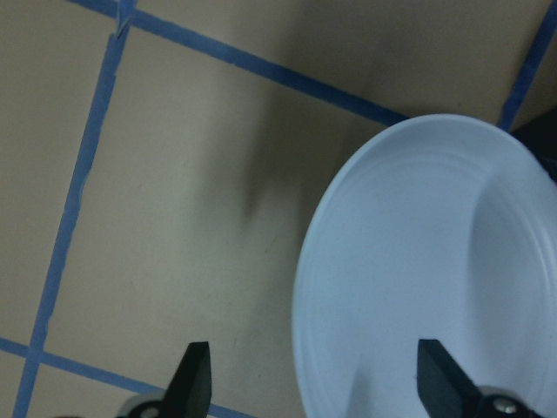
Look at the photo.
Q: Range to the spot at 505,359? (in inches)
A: About 9.7in from the camera.
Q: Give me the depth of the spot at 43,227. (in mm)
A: Around 262mm.
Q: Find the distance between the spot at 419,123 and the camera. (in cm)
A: 19.1cm, roughly.
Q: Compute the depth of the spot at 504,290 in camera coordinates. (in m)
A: 0.246m or so.
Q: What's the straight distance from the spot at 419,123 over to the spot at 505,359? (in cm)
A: Roughly 16.0cm in a straight line.
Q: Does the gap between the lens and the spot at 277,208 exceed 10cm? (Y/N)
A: Y
